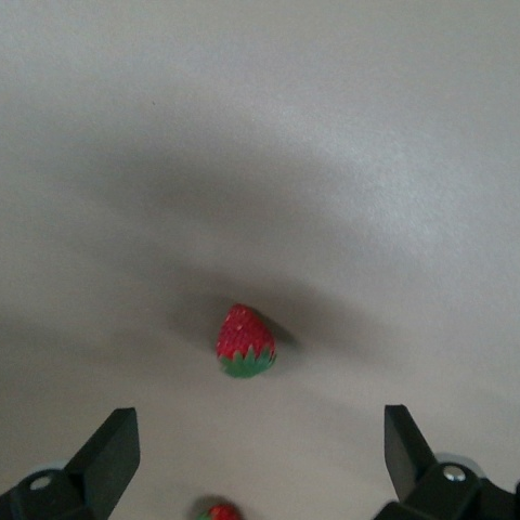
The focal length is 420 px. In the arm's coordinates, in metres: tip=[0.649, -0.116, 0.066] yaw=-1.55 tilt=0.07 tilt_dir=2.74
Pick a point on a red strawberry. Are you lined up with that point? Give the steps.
Red strawberry: pixel (245, 341)
Where the gripper would land: (269, 367)
Gap right in the image ≈ -0.011 m
Gap up in the image ≈ 0.014 m
Image right, in the arm's axes = (cos(yaw), sin(yaw)) = (cos(-1.55), sin(-1.55)) = (0.021, -1.000)
Image up, in the arm's axes = (-sin(yaw), cos(yaw)) = (1.000, 0.021)
Move = gap right * image right + gap up * image up = -0.011 * (0.021, -1.000) + 0.014 * (1.000, 0.021) = (0.014, 0.011) m
New position = tip + move = (0.649, -0.116) + (0.014, 0.011) = (0.663, -0.105) m
Distance to move = sqrt(0.014^2 + 0.011^2) = 0.018 m
Lined up (within 0.02 m)? 0.018 < 0.02, so yes
